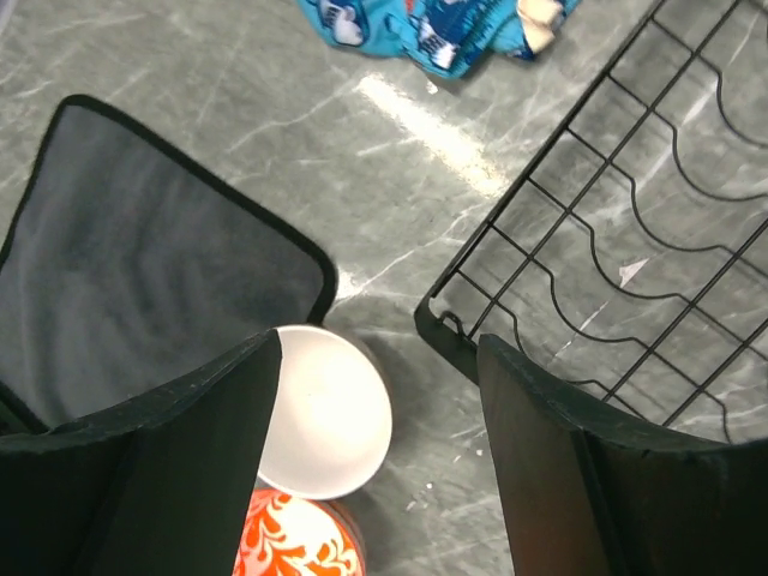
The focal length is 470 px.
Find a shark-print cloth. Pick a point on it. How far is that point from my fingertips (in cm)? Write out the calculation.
Where the fingertips would meet: pixel (376, 344), depth ~ 14.9 cm
Shark-print cloth: pixel (444, 35), depth ~ 27.8 cm
Ahead = object depth - fingertip depth = 27.8 - 14.9 = 12.9 cm
Right of the fingertips ~ 3.6 cm
Down from the fingertips ~ -16.7 cm
Total distance = sqrt(ahead**2 + right**2 + down**2) = sqrt(12.9**2 + 3.6**2 + (-16.7)**2) = 21.4 cm
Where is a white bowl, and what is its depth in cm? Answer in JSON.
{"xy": [329, 435], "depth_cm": 35.0}
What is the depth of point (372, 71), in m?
0.323
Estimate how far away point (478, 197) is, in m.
0.318
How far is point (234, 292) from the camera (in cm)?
36.5
